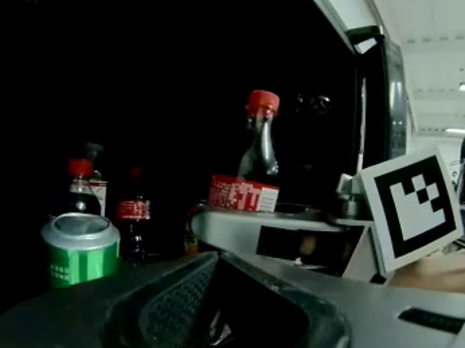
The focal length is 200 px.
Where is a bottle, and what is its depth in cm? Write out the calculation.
Pixel: (133, 204)
Endpoints: (114, 214), (149, 214)
Span in pixels = 149 - 114 = 35 px
Actual span: about 5.6 cm
Distance from the camera = focal length * actual span / span in pixels = 200 * 5.6 / 35 = 32.0 cm
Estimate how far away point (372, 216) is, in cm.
9.8
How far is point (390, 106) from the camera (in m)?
0.194
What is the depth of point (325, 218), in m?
0.120
